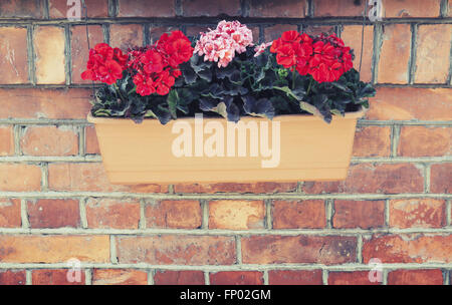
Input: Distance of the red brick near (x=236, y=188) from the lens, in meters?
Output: It's about 1.374 meters away.
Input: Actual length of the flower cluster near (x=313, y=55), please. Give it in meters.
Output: 0.137 meters, roughly.
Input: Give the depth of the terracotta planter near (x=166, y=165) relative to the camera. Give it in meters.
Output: Estimated at 1.210 meters.
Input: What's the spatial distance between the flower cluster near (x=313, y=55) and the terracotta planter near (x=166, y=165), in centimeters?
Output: They're about 31.9 centimeters apart.
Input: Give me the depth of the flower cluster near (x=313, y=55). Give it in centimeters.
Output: It's about 114.0 centimeters away.
